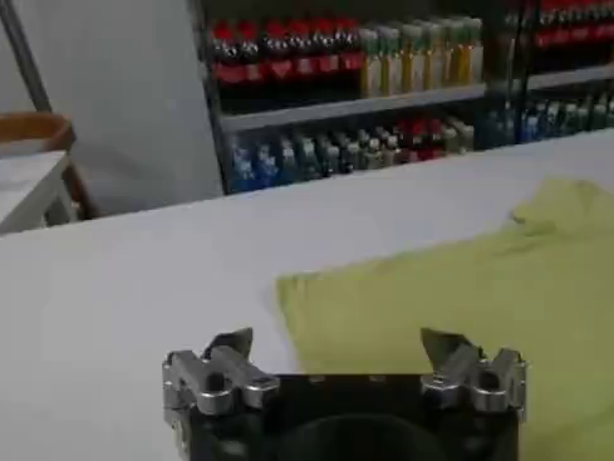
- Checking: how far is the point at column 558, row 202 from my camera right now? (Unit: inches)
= 19.4
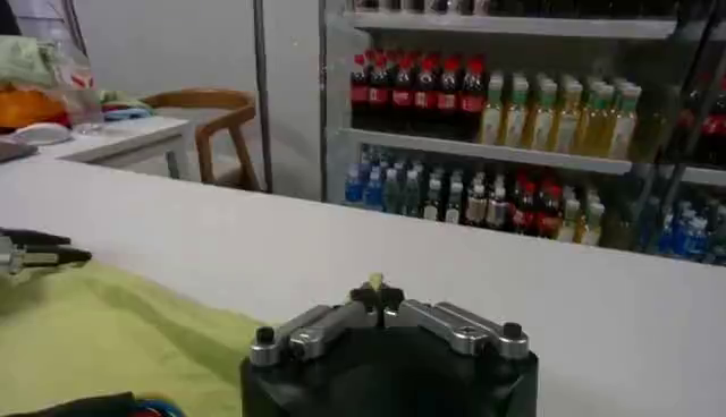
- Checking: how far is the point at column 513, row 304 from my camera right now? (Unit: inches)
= 14.8
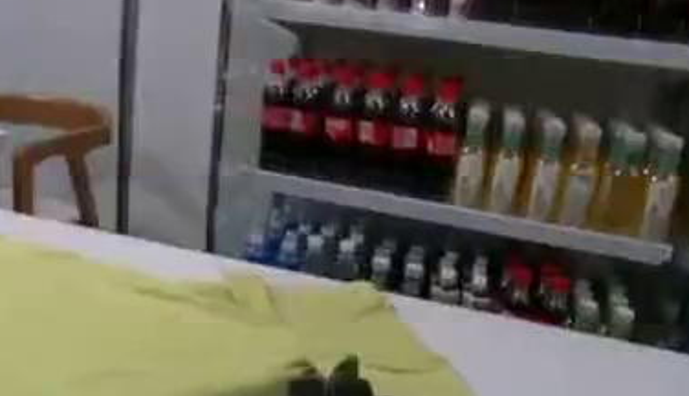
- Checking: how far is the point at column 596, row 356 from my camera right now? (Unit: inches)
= 19.6
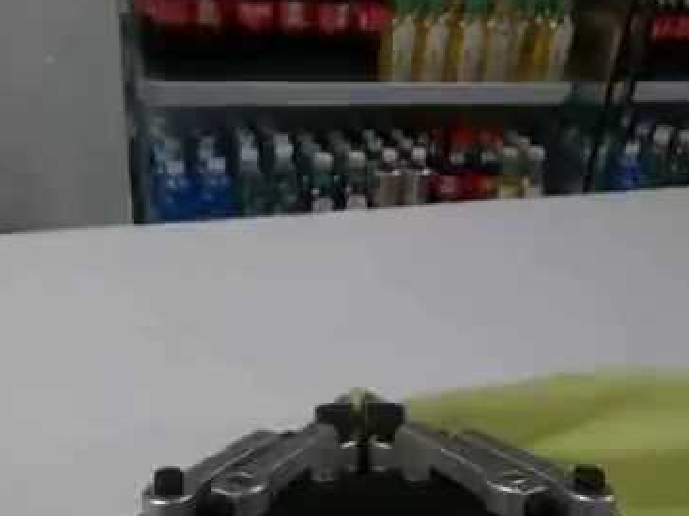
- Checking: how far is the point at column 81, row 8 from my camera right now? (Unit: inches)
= 58.6
